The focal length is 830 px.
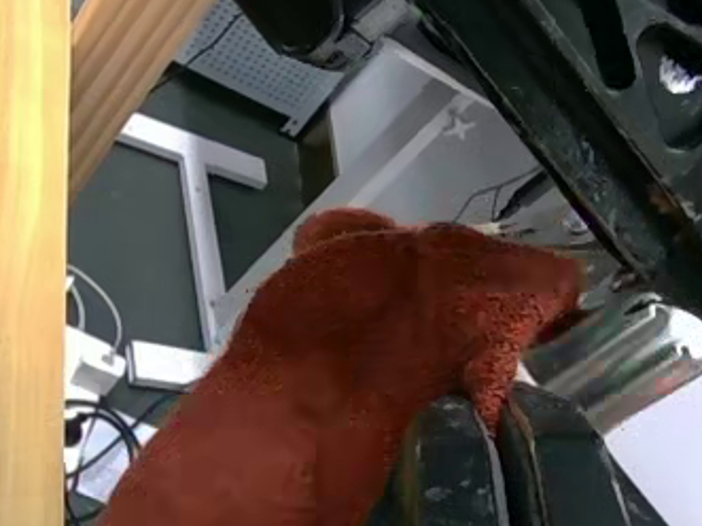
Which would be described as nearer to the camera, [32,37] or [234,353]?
[234,353]

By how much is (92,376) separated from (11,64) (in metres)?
0.640

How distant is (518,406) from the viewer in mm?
85

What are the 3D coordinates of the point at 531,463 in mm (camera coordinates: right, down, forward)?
(17, 19, 75)

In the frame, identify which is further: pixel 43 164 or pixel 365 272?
pixel 43 164

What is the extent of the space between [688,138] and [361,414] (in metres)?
0.056

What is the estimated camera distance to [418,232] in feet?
0.371

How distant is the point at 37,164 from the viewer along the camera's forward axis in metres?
0.386

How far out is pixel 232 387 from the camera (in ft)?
0.438

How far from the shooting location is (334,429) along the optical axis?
0.119 metres

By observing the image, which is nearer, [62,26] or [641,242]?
[641,242]

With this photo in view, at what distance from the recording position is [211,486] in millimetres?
120

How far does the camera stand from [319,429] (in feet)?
0.397

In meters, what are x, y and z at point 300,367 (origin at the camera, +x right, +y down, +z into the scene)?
(-0.008, 0.016, 0.128)

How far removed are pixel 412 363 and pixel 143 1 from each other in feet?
1.289

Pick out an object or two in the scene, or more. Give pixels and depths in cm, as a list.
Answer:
- rust red sock (268, 518): 11.3 cm

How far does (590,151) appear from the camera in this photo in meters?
0.102
